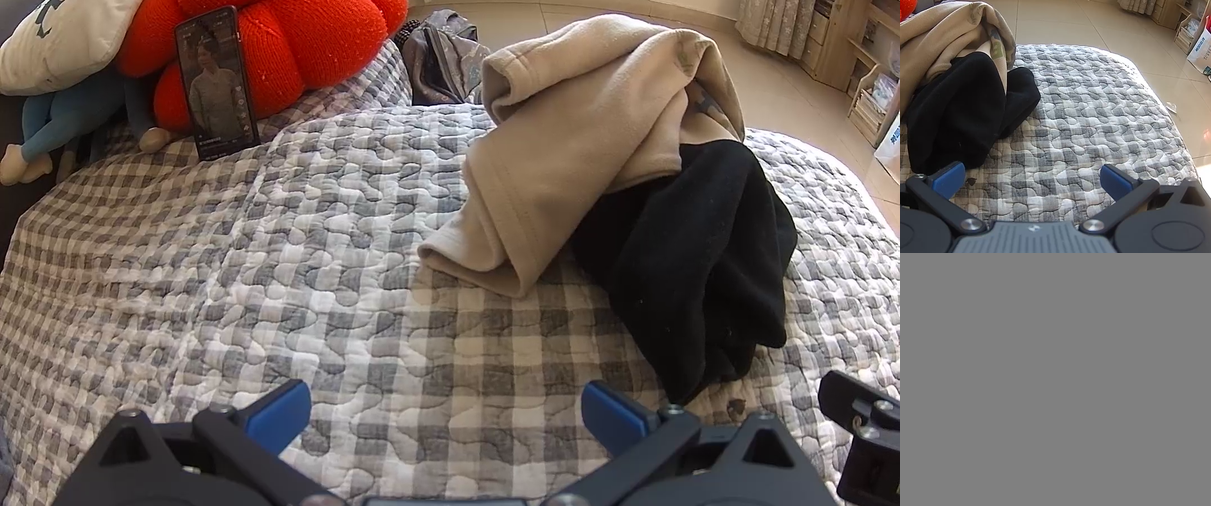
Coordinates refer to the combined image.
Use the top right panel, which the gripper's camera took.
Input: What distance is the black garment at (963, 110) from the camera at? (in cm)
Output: Approx. 20.3cm
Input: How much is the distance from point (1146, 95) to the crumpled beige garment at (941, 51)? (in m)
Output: Approx. 0.340m
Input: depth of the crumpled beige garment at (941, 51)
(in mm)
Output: Approx. 220mm
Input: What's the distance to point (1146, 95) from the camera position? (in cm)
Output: Approx. 35.6cm
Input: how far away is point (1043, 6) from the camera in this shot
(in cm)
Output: Approx. 162.0cm
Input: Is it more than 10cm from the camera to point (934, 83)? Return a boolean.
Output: True
